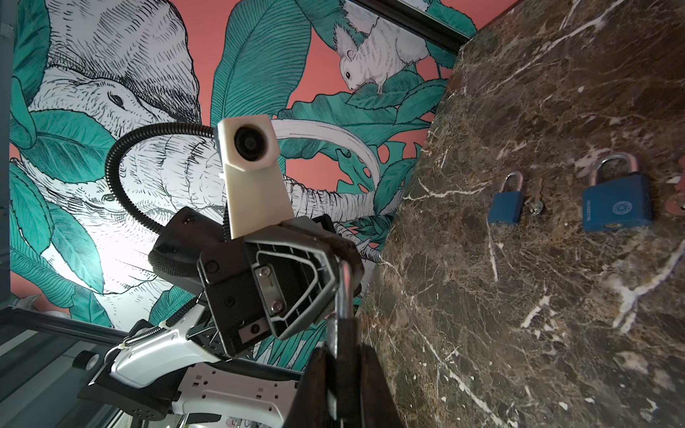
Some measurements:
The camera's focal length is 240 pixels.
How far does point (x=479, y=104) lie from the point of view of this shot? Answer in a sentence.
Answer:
Seen from the camera, point (x=479, y=104) lies at a depth of 0.421 m.
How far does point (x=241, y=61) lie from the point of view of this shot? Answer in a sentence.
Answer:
Seen from the camera, point (x=241, y=61) lies at a depth of 0.569 m.
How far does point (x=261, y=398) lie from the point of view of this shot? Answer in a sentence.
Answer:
Seen from the camera, point (x=261, y=398) lies at a depth of 0.406 m.
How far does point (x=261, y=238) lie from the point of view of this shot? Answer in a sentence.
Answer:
Seen from the camera, point (x=261, y=238) lies at a depth of 0.140 m.
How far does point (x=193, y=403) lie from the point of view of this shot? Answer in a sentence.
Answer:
Seen from the camera, point (x=193, y=403) lies at a depth of 0.372 m.
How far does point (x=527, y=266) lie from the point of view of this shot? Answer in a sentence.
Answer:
Seen from the camera, point (x=527, y=266) lies at a depth of 0.254 m.
